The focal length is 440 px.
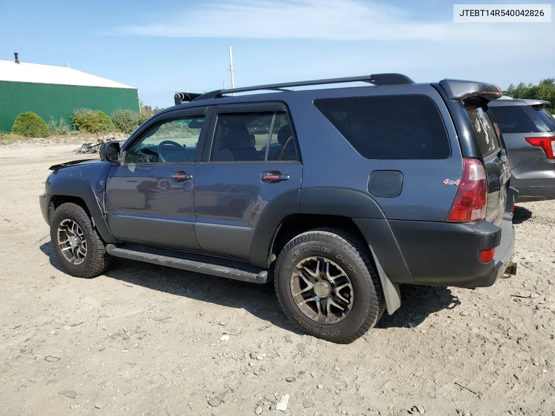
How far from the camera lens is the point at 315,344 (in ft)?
11.1

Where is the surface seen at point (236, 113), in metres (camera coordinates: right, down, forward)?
(-0.36, -0.84, 3.85)

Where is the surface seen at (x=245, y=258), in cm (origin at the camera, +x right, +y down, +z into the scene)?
(-27, 43, 374)

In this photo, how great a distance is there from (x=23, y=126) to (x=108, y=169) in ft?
101

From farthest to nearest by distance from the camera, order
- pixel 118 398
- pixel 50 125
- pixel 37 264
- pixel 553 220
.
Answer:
1. pixel 50 125
2. pixel 553 220
3. pixel 37 264
4. pixel 118 398

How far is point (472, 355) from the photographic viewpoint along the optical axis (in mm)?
3109

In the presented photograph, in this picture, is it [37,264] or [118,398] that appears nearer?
[118,398]

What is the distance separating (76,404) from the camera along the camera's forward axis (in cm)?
276

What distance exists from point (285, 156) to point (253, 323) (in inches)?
57.3

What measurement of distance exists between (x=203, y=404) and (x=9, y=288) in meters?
3.17

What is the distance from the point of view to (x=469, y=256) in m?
2.83

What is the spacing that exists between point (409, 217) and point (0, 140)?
30.8 meters

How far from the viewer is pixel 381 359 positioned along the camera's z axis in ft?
10.3

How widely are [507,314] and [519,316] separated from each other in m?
0.09

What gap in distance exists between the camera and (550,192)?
5.91 meters

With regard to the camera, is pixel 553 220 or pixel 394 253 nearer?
pixel 394 253

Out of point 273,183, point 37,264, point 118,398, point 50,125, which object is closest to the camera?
point 118,398

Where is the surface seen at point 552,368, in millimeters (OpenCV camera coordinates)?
(1837, 1073, 2906)

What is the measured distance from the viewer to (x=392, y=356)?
3.15 metres

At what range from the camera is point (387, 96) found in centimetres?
310

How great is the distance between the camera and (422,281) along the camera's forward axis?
3084 millimetres

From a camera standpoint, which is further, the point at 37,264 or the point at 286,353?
the point at 37,264

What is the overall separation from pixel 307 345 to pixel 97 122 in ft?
116
